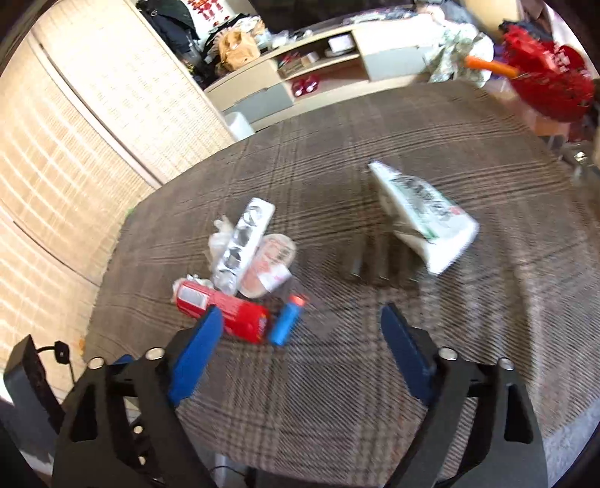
**Question:** What is the distance between the camera and the surface at (203, 331)? (Unit: millimetres) Digits only.
**Answer:** 93

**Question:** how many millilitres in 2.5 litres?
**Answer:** 2500 ml

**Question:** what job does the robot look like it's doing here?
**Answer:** Probably picking up or sorting small items

**Question:** The white folded packet seen at (427, 218) — depth? (Unit: millimetres) Digits only.
**Answer:** 161

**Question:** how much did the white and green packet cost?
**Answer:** Can't tell the price from a photo.

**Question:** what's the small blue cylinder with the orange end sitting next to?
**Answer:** It's next to the red cylindrical item on the plaid cloth.

